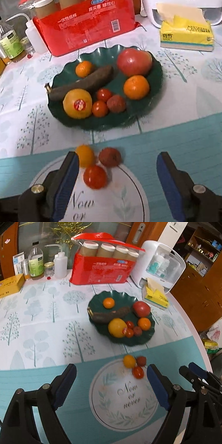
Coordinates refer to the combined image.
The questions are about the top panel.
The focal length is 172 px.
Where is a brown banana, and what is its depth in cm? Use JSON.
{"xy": [83, 83], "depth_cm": 32.6}
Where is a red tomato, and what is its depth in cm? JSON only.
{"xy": [95, 177], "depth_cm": 21.9}
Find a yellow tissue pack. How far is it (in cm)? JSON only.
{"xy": [186, 34], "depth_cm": 36.0}
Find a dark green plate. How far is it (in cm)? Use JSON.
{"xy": [145, 105], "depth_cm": 28.1}
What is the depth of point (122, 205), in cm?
21.1
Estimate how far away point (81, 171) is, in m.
0.255
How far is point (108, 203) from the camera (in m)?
0.216
